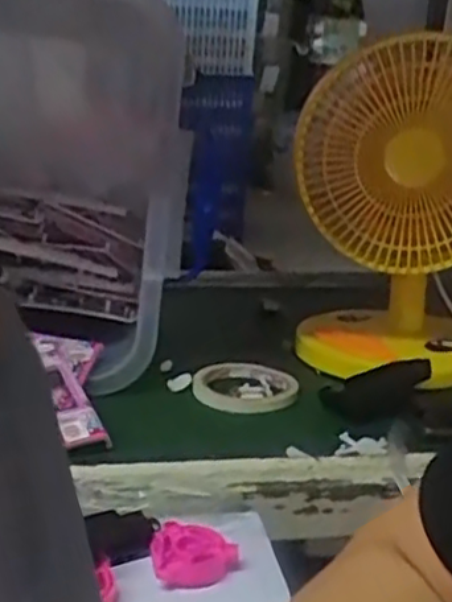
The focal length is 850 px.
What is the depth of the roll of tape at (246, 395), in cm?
80.9
